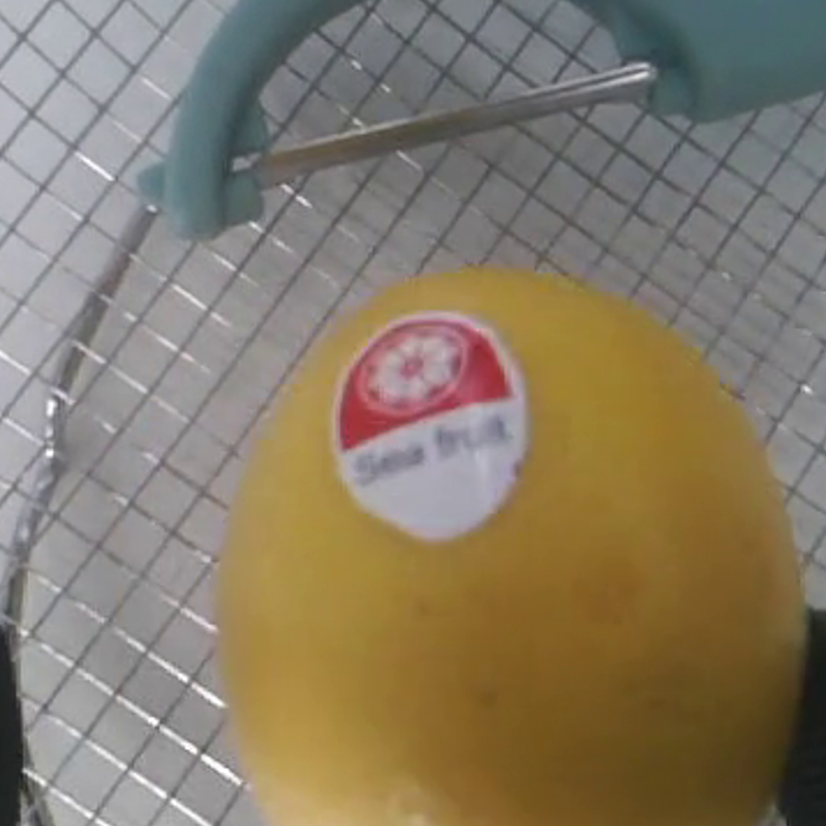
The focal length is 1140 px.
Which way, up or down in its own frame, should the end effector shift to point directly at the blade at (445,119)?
Up.
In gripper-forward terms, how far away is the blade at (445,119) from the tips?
About 0.046 m.
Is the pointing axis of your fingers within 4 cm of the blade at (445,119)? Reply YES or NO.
NO
